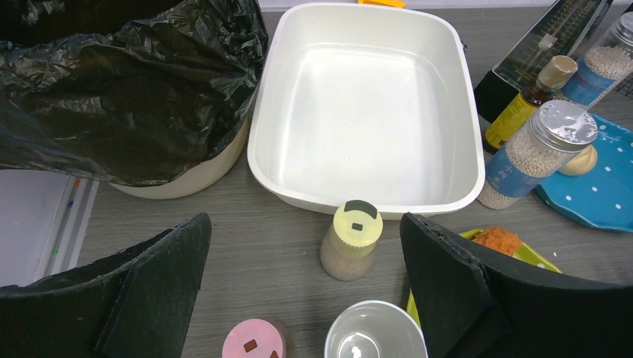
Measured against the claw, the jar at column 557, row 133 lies right.
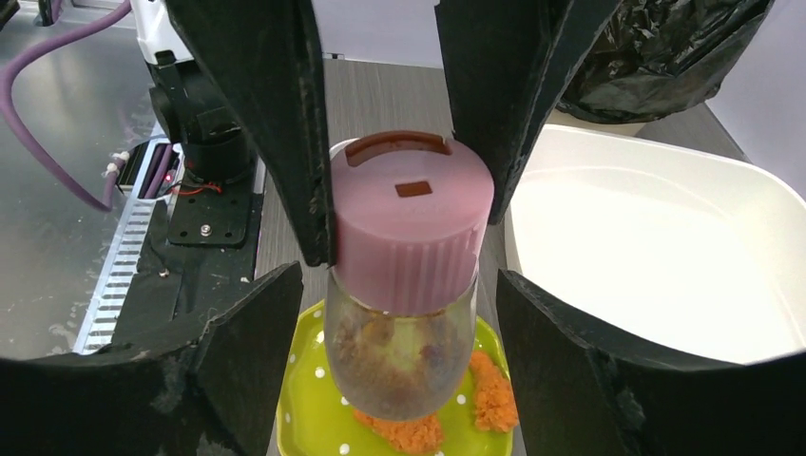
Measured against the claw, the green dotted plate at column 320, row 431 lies left.
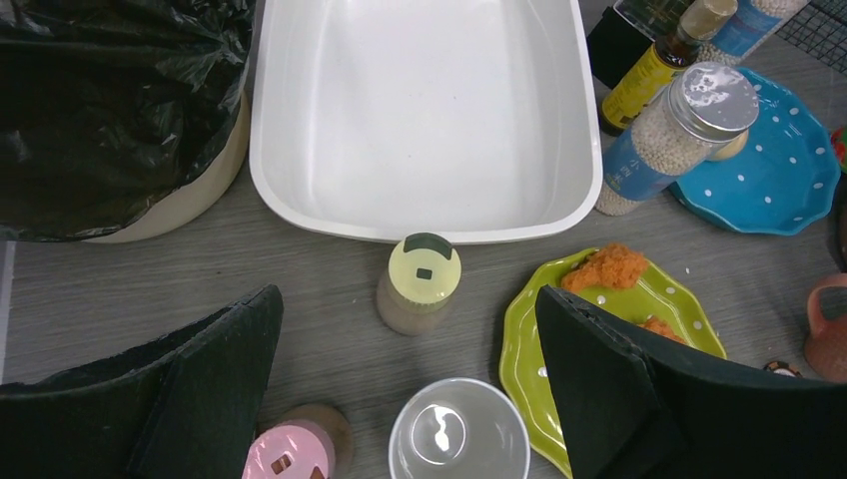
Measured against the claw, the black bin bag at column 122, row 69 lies left.
